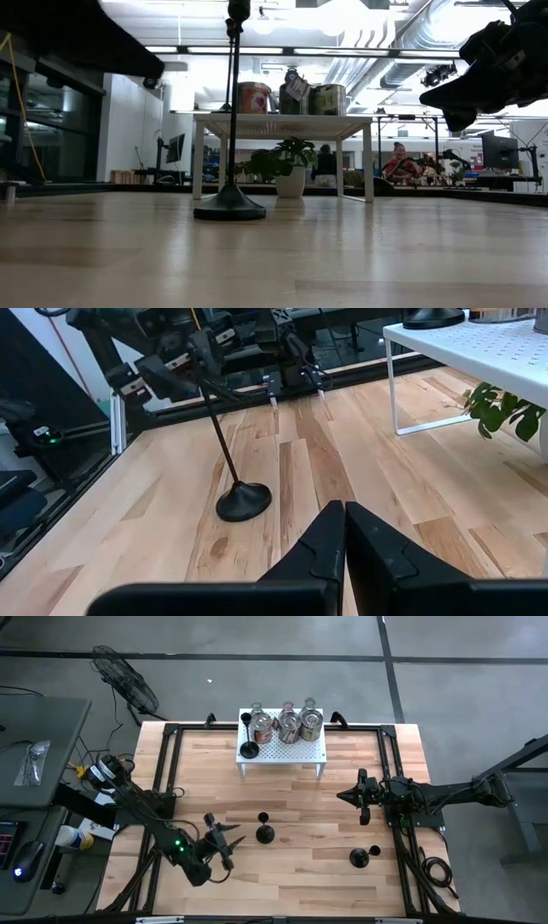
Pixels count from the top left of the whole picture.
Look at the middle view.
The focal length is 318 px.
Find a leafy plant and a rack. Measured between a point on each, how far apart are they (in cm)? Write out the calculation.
Leafy plant: pixel (502, 409), depth ≈ 34.1 cm
Rack: pixel (546, 361), depth ≈ 20.2 cm
Gap in the image plane ≈ 5.4 cm
Depth gap = 34.1 - 20.2 = 13.9 cm
Distance = √(gap in the image plane² + depth gap²) = √(5.4² + 13.9²) = 14.9 cm
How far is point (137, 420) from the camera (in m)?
0.691
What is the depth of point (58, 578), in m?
0.341
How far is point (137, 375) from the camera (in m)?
0.405
